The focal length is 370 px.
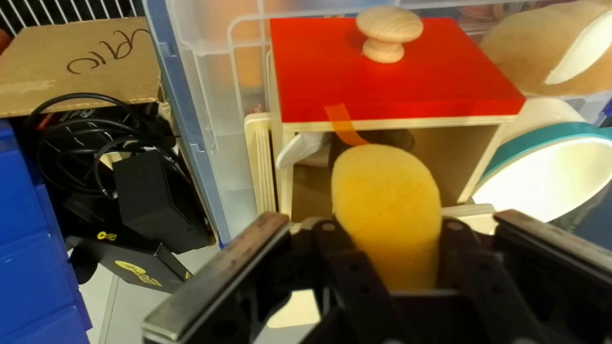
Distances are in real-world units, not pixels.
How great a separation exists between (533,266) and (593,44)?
0.169 m

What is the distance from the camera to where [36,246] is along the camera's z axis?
40.9cm

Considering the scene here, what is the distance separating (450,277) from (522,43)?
0.182 metres

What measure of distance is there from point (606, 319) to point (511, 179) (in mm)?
224

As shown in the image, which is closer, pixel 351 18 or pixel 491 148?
pixel 491 148

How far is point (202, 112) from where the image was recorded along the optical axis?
27.5 cm

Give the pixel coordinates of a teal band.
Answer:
[536, 139]

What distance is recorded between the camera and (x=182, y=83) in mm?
256

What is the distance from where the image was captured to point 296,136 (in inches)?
6.70

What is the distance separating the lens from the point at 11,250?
0.394 m

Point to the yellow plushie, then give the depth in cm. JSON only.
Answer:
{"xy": [386, 203], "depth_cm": 12.8}

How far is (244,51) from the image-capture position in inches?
9.37

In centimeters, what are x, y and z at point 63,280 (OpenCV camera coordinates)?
(-29.5, 13.2, 44.7)

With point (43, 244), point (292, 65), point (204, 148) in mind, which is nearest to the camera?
point (292, 65)

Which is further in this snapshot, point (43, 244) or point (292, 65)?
point (43, 244)

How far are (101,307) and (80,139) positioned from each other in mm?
1175

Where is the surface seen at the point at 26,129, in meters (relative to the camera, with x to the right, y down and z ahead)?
(-0.320, -0.049, 0.422)

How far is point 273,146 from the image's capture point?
0.250 m

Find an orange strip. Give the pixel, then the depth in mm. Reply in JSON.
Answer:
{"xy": [346, 125], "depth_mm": 166}

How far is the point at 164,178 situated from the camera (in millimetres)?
447
